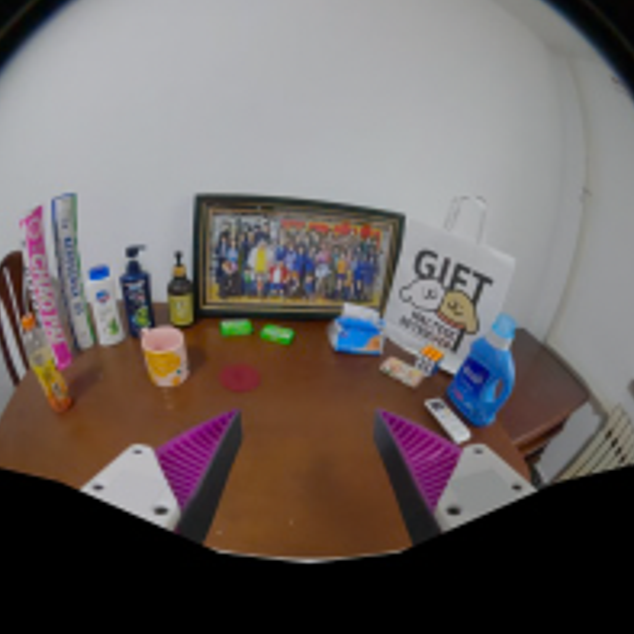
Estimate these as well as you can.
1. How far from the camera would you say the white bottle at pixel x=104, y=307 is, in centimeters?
Roughly 54.1 centimeters.
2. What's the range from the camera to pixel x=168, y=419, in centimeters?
It's about 45.1 centimeters away.
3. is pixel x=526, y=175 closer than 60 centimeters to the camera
No.
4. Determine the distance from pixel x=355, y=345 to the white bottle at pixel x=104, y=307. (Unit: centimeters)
The distance is about 65.5 centimeters.
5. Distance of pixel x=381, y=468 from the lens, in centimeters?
The camera is 42.6 centimeters from pixel x=381, y=468.
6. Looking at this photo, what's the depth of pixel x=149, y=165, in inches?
That's 24.1 inches.
